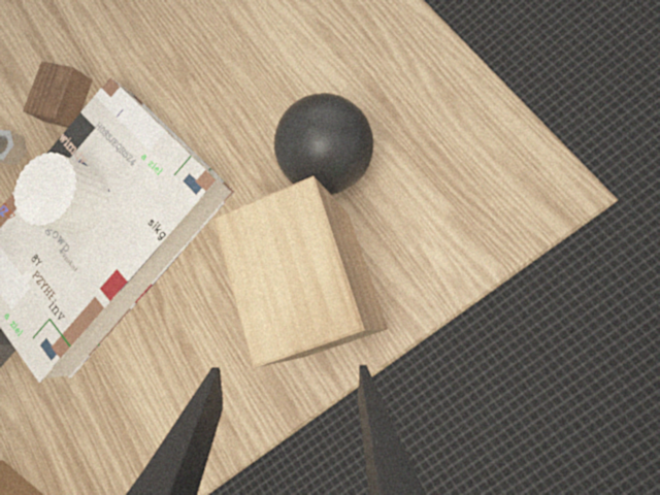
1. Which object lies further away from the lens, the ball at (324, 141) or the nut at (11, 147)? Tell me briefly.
The nut, I'd say.
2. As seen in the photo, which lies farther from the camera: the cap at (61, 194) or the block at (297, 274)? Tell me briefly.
The more distant is the cap.
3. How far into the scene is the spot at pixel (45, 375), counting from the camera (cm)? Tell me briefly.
That's 32.6 cm.
